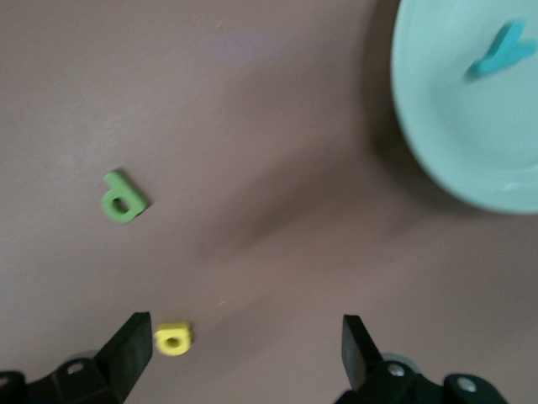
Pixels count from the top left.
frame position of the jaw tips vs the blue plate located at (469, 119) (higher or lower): Lower.
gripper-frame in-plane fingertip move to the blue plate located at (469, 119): Right: 14.0 centimetres, then up: 10.8 centimetres.
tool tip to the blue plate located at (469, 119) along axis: 5.6 centimetres.
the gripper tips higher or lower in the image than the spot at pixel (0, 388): Higher.
